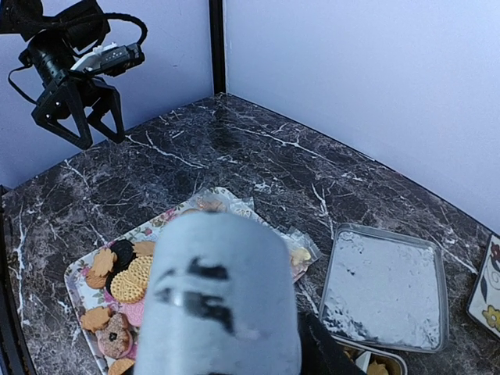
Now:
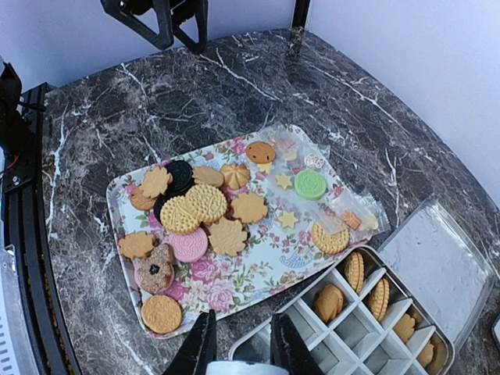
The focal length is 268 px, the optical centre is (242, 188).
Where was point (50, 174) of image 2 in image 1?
[15, 269]
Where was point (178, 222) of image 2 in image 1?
[126, 292]
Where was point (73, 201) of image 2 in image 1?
[38, 290]
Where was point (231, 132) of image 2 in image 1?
[165, 206]
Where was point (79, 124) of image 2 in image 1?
[34, 221]
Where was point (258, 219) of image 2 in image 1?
hidden
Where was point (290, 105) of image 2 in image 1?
[215, 169]
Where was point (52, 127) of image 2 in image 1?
[12, 226]
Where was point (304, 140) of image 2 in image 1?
[230, 198]
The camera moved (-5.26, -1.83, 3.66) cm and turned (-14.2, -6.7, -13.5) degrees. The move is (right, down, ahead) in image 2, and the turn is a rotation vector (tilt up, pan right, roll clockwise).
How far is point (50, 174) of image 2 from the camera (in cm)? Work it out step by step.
Match in image 1: (15, 269)
Lens distortion: too large to triangulate
Estimated depth ≈ 34.2 cm
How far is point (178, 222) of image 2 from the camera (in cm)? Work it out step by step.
Match in image 1: (126, 292)
Lens distortion: too large to triangulate
Estimated depth ≈ 28.6 cm
